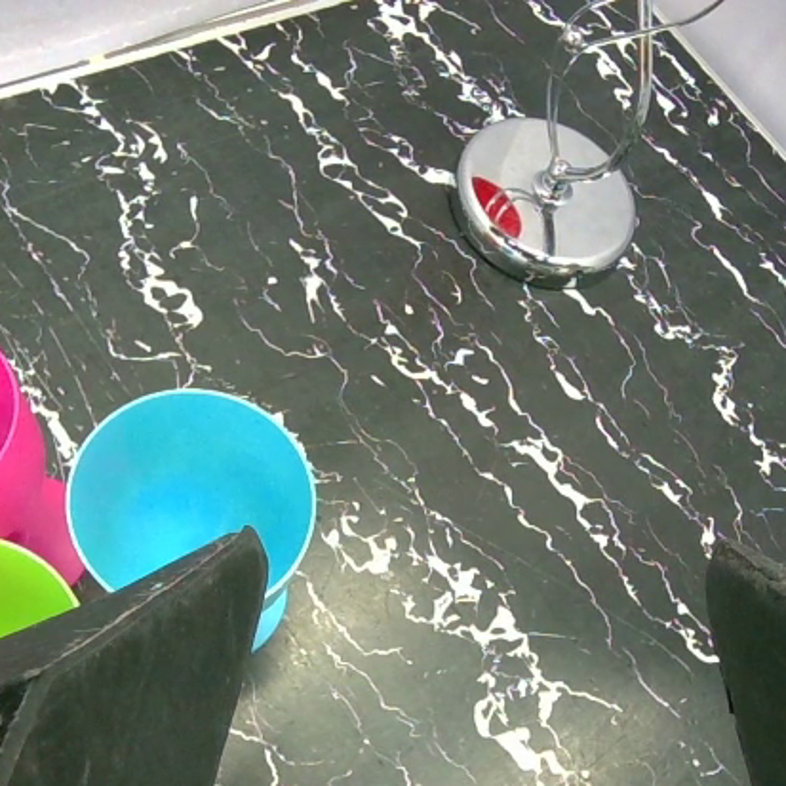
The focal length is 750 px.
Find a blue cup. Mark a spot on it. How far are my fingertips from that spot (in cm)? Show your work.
Where the fingertips would meet: at (481, 556), depth ≈ 14.9 cm
Blue cup: at (185, 467), depth ≈ 31.5 cm
Forward = object depth - fingertip depth = 31.5 - 14.9 = 16.6 cm
Right of the fingertips ≈ -12.7 cm
Down from the fingertips ≈ -1.6 cm
Straight-line distance = √(forward² + right² + down²) = √(16.6² + (-12.7)² + (-1.6)²) = 21.0 cm
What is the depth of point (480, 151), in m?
0.55
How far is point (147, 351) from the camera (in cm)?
44.2
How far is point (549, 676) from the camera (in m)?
0.44
